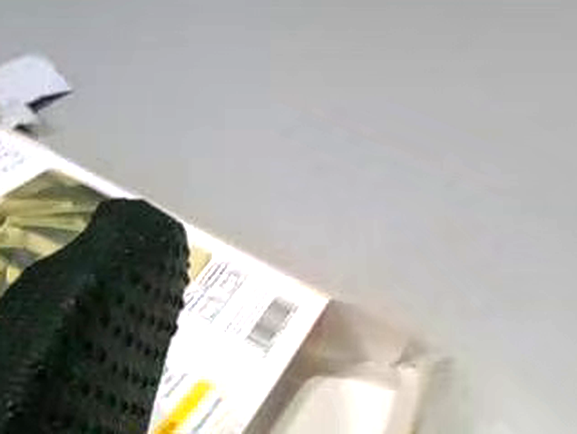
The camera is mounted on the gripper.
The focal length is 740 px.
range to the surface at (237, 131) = 334 mm.
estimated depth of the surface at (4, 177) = 217 mm.
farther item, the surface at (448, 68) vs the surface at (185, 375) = The surface at (448, 68).
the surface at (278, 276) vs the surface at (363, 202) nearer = The surface at (278, 276).
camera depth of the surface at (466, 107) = 343 mm.
